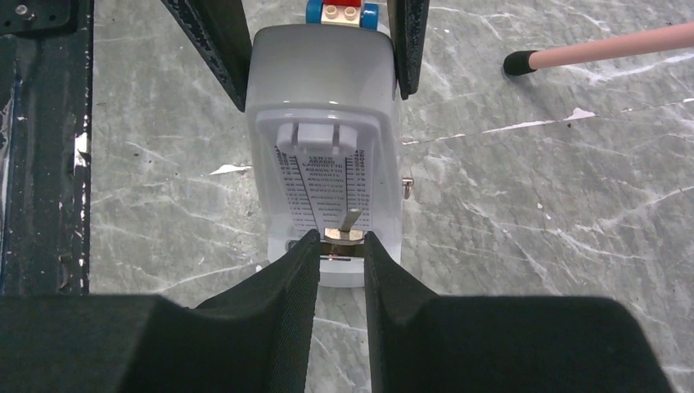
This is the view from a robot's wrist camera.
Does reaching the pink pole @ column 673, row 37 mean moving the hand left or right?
right
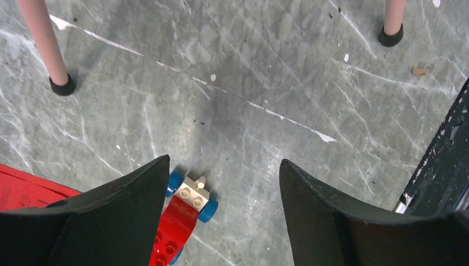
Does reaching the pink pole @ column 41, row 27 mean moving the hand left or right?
left
